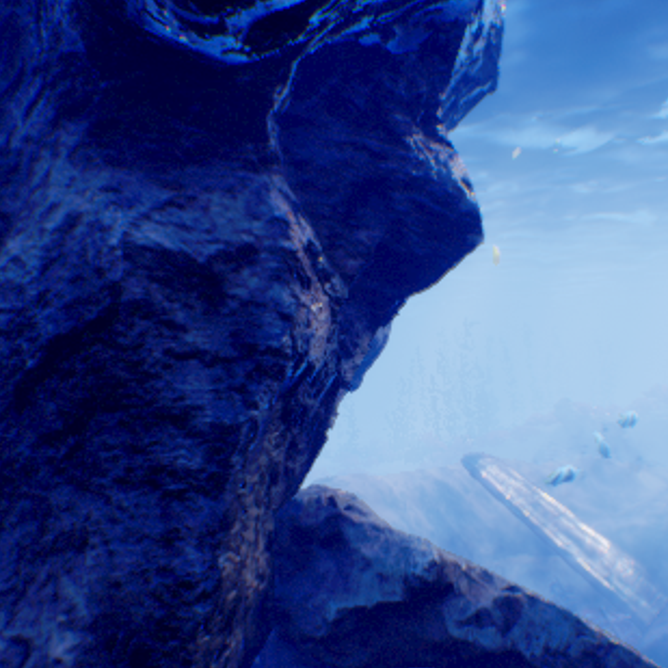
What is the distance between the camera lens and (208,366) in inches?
147

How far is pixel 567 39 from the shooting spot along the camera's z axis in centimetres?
1434

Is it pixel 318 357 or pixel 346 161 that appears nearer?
pixel 318 357

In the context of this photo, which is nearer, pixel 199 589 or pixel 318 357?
pixel 199 589

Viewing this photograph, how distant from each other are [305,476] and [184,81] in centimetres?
3735

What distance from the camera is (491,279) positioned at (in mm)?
59692

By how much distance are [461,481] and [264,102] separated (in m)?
17.0

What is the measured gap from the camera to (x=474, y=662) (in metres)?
4.72

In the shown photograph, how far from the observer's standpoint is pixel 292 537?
490 cm

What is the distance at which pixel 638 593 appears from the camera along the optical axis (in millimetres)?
15231

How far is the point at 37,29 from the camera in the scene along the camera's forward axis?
405 centimetres

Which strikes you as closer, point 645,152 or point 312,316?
point 312,316

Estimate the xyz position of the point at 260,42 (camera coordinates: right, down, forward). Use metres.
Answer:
(-0.33, -1.36, 3.51)

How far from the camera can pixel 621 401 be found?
246ft

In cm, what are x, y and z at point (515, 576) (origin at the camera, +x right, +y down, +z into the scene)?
(453, 606, 1628)

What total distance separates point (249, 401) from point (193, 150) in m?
1.47

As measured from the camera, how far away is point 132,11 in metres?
3.41

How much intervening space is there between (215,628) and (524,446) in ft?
118

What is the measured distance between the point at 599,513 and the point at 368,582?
1730cm

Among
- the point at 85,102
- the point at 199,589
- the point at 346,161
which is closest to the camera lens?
the point at 199,589

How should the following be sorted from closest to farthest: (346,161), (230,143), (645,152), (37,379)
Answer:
(37,379), (230,143), (346,161), (645,152)

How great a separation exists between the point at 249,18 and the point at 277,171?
56.0 inches

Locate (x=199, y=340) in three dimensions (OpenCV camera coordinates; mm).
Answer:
(-685, 57, 3737)
